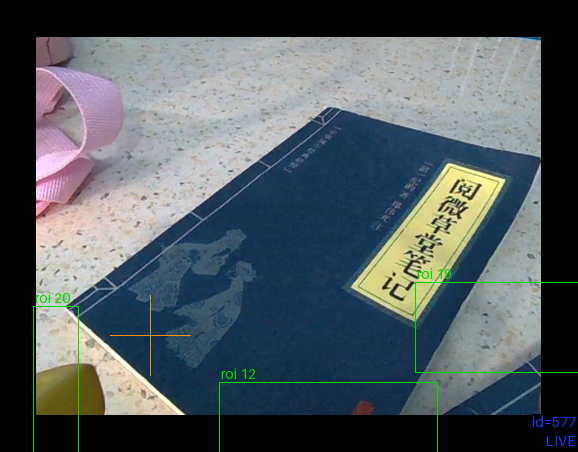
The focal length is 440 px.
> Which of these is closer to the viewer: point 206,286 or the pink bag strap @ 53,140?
That's point 206,286.
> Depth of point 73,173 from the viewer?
Close to 8.7 in.
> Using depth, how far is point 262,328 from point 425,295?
Roughly 2.6 in in a straight line.
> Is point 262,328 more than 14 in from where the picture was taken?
No
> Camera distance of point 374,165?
Its depth is about 9.2 in.
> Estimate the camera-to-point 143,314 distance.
Around 7.1 in.
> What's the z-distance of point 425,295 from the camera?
Roughly 6.9 in from the viewpoint.
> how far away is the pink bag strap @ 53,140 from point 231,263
Looks like 5.5 in.
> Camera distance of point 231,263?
Somewhere near 7.7 in.
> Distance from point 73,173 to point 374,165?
Estimated: 5.9 in.
